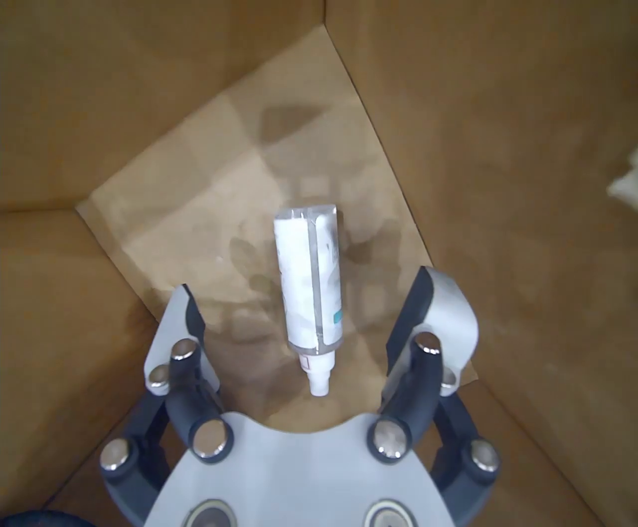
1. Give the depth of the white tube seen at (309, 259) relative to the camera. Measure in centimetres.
That's 10.8cm.
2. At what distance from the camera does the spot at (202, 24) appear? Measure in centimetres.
Roughly 9.2cm.
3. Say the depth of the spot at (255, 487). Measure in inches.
Its depth is about 1.9in.
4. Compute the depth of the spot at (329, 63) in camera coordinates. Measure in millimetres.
About 144mm from the camera.
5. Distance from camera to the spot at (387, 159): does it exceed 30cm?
no
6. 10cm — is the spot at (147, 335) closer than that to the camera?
no
